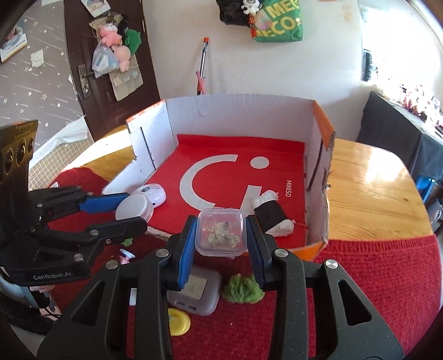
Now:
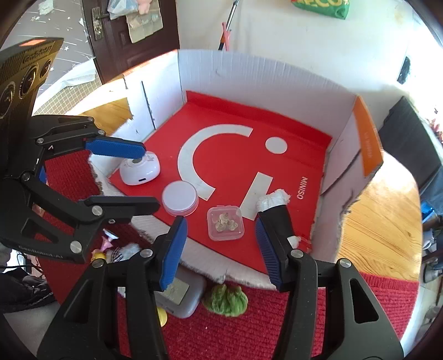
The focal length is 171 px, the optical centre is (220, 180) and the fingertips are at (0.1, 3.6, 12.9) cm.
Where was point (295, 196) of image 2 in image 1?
[283, 195]
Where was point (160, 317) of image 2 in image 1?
[183, 321]
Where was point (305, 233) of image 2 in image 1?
[300, 220]
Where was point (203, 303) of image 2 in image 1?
[222, 295]
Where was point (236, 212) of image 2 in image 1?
[235, 216]
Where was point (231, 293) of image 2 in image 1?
[246, 278]
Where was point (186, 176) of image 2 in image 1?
[188, 198]
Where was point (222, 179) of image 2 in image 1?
[219, 196]
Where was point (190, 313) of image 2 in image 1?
[212, 308]
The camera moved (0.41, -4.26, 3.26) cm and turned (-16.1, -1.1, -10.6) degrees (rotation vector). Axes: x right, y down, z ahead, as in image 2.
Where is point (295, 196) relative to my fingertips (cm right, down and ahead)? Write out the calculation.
Same point in image 1: (283, 195)
Lens distortion: small
Without the rotation = (283, 195) rotated by (16.1, 1.1, 10.6) degrees = (288, 159)
Parallax in y = 159 - 196 = -37 px
Pixels from centre = 159 - 180 = -21 px
Depth = (focal length * move down - pixels from centre * move ahead) / parallax = (171 * (-4.26) - (-21) * 3.26) / (-37) = (-728.46 - (-68.46)) / (-37) = -660 / (-37) = 17.8 cm
Right of the camera ~ 8.3 cm
Down from the camera ~ 1.8 cm
From the fingertips = (right, down, depth) - fingertips = (8.3, 1.8, 17.8) - (0.1, 3.6, 12.9) = (8.2, -1.8, 4.9) cm
Between the fingers? no
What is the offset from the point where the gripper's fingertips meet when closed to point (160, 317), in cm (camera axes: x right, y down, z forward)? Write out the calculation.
Same point in image 1: (183, 321)
Lens distortion: too large to triangulate
Depth by eye ~ 11.3 cm
Right of the camera ~ -5.6 cm
Down from the camera ~ 12.7 cm
From the fingertips = (right, down, depth) - fingertips = (-5.6, 12.7, 11.3) - (0.1, 3.6, 12.9) = (-5.7, 9.1, -1.6) cm
Between the fingers? no
